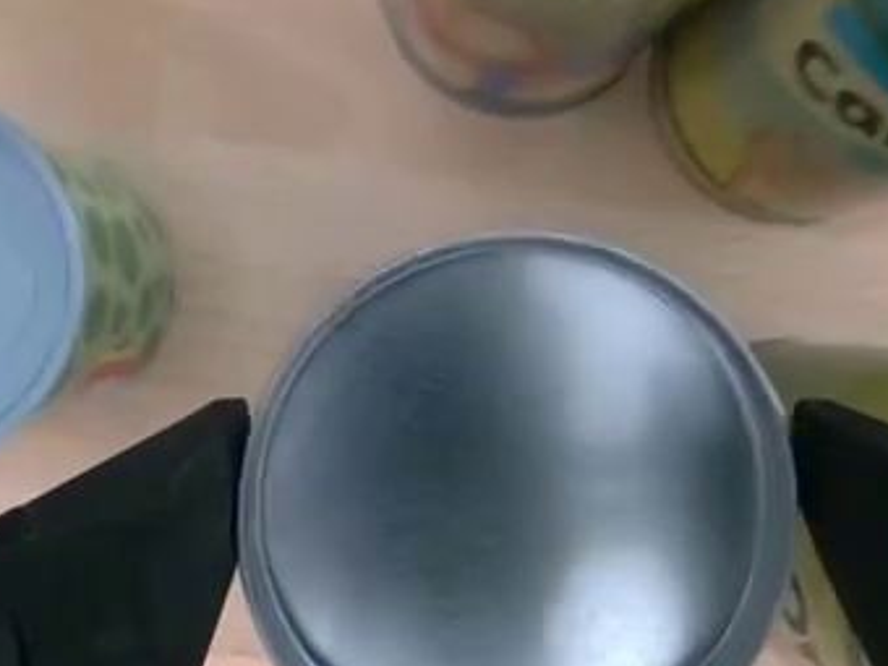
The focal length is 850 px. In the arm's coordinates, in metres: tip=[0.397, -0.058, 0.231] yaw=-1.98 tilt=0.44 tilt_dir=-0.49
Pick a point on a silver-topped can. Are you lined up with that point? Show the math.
Silver-topped can: at (513, 492)
Going straight down, the gripper lands at: (531, 429)
Offset right in the picture ≈ -0.004 m
Offset up in the picture ≈ -0.006 m
Picture right, in the arm's axes = (cos(yaw), sin(yaw)) = (cos(-1.98), sin(-1.98)) = (-0.398, -0.917)
Picture up, in the arm's axes = (-sin(yaw), cos(yaw)) = (0.917, -0.398)
Move = offset right × picture right + offset up × picture up = -0.004 × (-0.398, -0.917) + (-0.006) × (0.917, -0.398) = (-0.004, 0.006) m
Target = tip + move = (0.397, -0.058) + (-0.004, 0.006) = (0.393, -0.052) m
Distance to move = √((-0.004)² + 0.006²) = 0.007 m
Lined up (within 0.02 m)? 0.007 < 0.02, so yes
